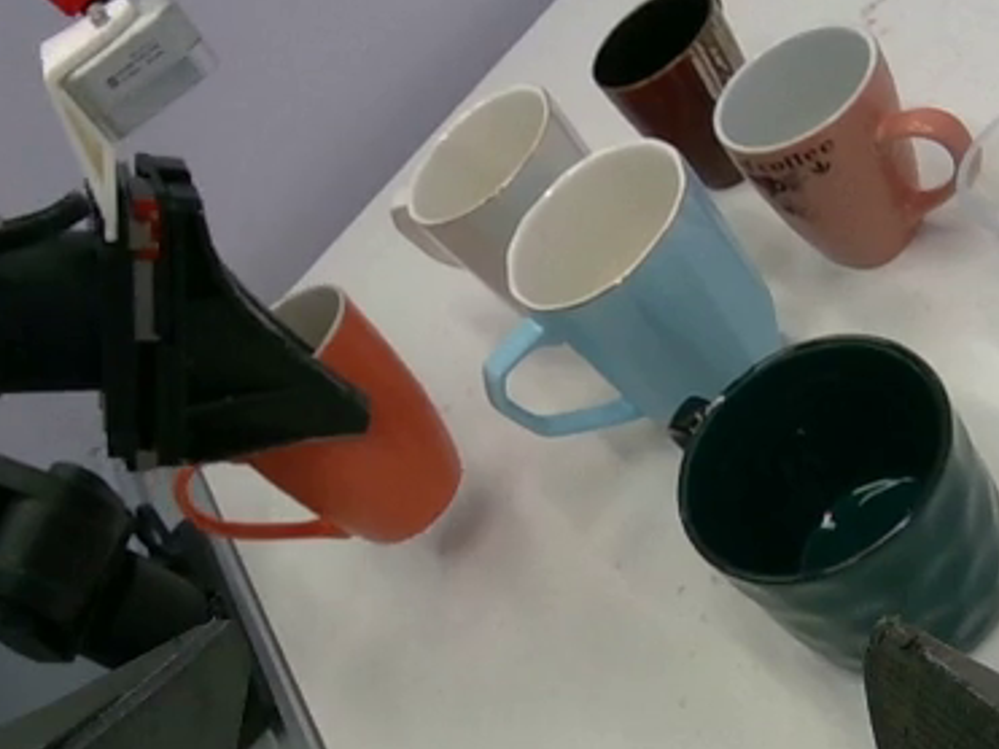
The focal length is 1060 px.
Which way must the salmon-pink cup at x=803, y=84 move to reach the blue mug, left or right?
left
If the dark cup at x=666, y=57 stays put, which way does the white cup at x=499, y=157 go to reach it, right or left?
right
Given the blue mug, is the salmon-pink cup at x=803, y=84 down or up from it in the picture?
up
Is the salmon-pink cup at x=803, y=84 less than 4 inches wide? Reply YES or NO.
YES
Given the dark cup at x=666, y=57, is the blue mug down or up from it in the picture?
down
